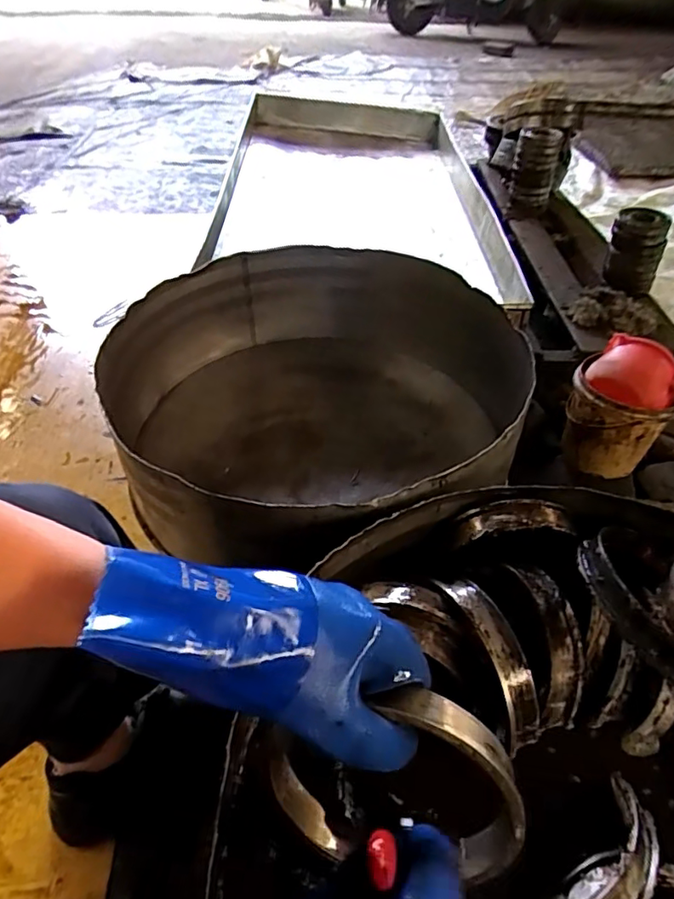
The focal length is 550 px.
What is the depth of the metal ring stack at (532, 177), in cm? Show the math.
Edges: (543, 127), (524, 216)
True size ≈ 26.4 cm
Size in the image = √((543 - 524)² + (216 - 127)²) = 91 px
Depth = focal length × true size / size in the image = 550 × 26.4 / 91 = 159.6 cm
